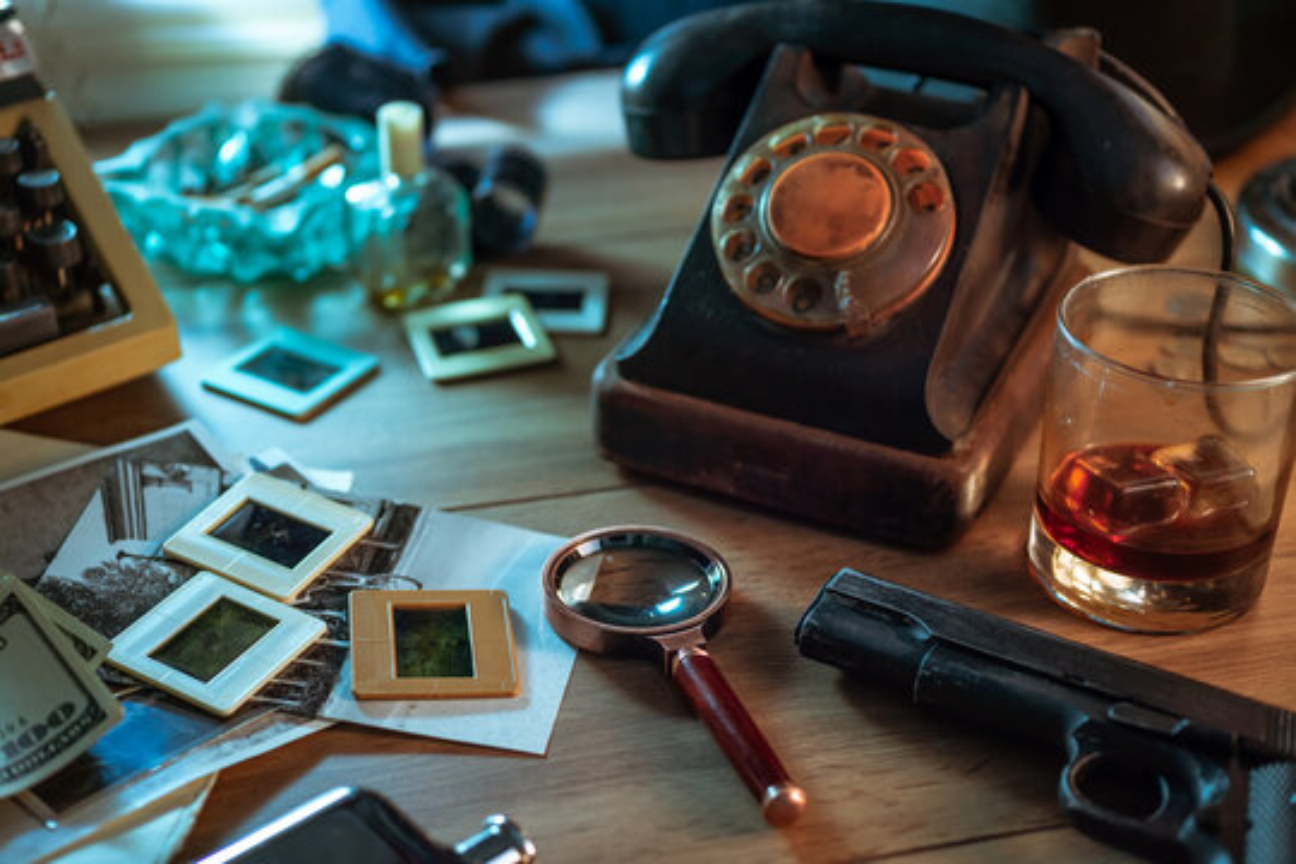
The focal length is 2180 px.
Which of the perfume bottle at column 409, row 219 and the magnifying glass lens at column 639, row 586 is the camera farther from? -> the perfume bottle
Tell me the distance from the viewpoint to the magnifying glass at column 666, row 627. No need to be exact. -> approx. 65 centimetres
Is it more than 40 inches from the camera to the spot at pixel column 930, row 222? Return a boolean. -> false
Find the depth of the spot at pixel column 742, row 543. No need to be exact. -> approx. 71 centimetres
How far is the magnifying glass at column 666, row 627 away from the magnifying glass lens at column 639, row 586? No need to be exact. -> approx. 2 centimetres
